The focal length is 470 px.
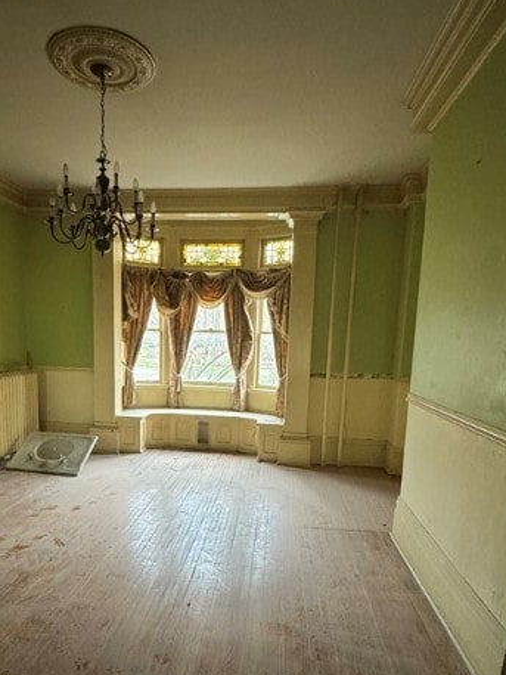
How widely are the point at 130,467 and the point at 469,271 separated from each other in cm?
384

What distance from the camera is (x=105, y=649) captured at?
191cm

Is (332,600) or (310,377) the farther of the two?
(310,377)

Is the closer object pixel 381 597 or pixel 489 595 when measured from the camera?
pixel 489 595

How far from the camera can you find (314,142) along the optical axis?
13.6ft

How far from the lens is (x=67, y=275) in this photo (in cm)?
567

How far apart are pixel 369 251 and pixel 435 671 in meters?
4.24

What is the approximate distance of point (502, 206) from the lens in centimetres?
230

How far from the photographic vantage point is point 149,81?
310 cm

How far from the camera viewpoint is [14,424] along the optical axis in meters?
5.00

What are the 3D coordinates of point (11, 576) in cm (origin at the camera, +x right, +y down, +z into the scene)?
(-143, 141, 248)

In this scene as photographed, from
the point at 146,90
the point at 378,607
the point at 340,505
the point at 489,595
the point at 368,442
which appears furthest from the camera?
the point at 368,442

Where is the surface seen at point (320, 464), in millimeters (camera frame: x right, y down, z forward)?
(778, 1512, 5422)

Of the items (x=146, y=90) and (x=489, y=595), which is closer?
(x=489, y=595)

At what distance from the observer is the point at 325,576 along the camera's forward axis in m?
2.75

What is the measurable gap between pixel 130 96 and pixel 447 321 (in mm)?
2446

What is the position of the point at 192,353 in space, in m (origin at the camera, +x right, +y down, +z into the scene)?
(-0.84, 0.26, 6.40)

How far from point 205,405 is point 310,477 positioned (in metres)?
2.01

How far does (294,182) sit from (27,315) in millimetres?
3468

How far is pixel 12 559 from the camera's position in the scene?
269cm

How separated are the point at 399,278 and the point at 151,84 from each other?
10.9 ft

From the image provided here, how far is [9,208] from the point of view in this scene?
17.8ft

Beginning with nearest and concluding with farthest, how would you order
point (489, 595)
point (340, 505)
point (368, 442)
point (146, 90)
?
1. point (489, 595)
2. point (146, 90)
3. point (340, 505)
4. point (368, 442)
